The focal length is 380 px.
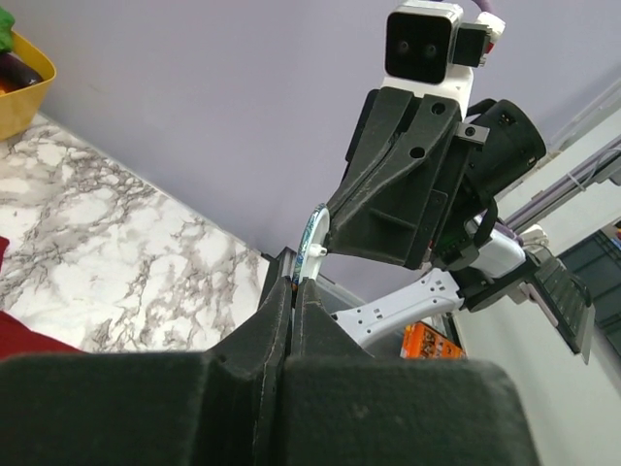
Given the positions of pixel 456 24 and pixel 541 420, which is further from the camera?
pixel 541 420

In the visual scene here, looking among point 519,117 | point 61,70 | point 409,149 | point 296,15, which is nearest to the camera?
point 409,149

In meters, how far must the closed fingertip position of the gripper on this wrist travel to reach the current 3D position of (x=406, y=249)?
0.100

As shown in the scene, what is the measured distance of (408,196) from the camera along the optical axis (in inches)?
8.92

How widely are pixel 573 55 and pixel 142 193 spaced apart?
0.794 m

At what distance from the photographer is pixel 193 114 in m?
0.709

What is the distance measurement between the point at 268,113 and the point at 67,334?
478 millimetres

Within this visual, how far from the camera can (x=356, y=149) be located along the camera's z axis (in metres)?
0.220

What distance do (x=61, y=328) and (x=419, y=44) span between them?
0.503 m

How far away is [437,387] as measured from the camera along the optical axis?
3.2cm

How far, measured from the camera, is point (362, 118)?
23.9 centimetres

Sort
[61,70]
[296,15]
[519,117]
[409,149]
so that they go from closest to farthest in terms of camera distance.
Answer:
1. [409,149]
2. [519,117]
3. [296,15]
4. [61,70]

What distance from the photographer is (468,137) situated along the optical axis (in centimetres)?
22.9

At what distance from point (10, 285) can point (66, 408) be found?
21.94 inches

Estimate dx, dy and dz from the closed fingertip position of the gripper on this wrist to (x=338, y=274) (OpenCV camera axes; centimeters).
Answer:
(6.7, 6.9, 76.8)

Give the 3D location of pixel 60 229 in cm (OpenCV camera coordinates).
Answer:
(-37.1, -1.2, 55.3)

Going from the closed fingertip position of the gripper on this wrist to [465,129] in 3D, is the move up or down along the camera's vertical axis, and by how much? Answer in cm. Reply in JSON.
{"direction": "up", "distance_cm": 8.5}

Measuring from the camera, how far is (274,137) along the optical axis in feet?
2.396

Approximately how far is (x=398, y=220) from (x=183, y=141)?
2.057ft

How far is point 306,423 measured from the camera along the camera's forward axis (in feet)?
0.098

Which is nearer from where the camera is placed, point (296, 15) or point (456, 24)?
point (456, 24)

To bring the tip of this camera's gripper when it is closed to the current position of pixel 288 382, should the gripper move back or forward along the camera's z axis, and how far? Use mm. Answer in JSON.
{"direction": "back", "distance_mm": 115}

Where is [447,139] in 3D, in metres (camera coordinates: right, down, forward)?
(0.079, -0.058, 0.223)

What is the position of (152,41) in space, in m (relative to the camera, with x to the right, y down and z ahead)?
(-0.273, -0.334, 0.640)

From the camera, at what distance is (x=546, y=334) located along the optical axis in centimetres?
208.6

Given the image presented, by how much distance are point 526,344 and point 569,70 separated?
1929mm

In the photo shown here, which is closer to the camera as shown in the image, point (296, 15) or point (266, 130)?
point (296, 15)
